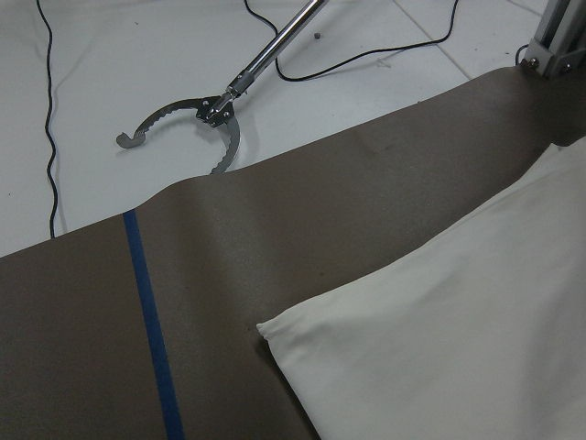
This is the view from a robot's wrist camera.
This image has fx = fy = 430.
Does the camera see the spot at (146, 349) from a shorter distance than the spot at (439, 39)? Yes
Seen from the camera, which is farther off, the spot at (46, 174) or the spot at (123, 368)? spot at (46, 174)
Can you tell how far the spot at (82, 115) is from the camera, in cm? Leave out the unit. 57.5
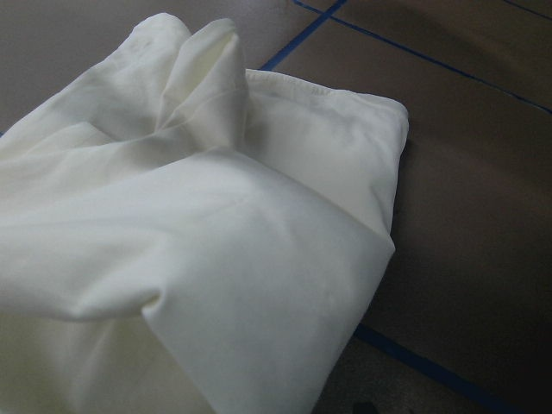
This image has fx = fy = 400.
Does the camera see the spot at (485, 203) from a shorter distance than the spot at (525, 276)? No
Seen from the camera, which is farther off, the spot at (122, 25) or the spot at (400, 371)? spot at (122, 25)
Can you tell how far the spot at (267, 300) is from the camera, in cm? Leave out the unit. 17.7
